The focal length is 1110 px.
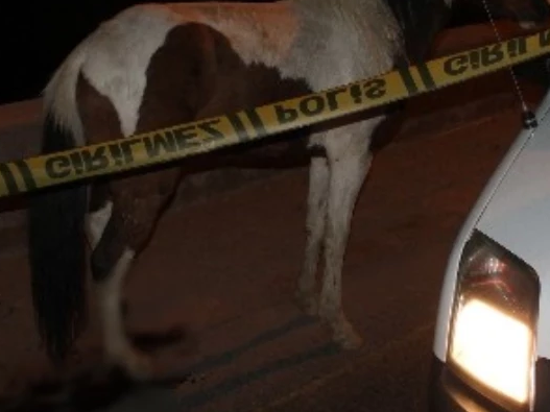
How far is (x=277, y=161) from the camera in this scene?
5.31 meters

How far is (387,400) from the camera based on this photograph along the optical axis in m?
4.78

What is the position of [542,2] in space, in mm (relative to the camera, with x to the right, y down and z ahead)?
(1330, -1012, 5420)

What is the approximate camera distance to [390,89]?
423 centimetres

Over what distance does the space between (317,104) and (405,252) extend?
2564mm

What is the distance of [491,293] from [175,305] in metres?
3.27

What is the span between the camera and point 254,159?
5.24m

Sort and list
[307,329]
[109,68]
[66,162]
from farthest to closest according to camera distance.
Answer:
[307,329]
[109,68]
[66,162]

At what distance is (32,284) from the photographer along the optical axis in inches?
187

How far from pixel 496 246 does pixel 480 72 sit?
1.37 meters

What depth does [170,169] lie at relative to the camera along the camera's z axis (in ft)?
16.1

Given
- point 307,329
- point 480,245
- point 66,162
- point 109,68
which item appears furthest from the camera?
point 307,329

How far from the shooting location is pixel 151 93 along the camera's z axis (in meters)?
4.72

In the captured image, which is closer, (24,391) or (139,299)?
(24,391)

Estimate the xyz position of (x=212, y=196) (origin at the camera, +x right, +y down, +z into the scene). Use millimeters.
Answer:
(-420, -65, 7532)

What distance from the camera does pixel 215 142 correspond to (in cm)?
404

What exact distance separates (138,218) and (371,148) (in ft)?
3.90

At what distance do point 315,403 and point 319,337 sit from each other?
2.38 ft

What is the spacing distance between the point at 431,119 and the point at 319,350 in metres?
4.28

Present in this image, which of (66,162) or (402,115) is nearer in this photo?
(66,162)

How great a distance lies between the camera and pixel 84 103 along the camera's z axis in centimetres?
471

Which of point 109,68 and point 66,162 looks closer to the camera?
point 66,162

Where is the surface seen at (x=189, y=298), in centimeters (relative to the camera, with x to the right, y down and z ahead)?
(-45, 49, 594)
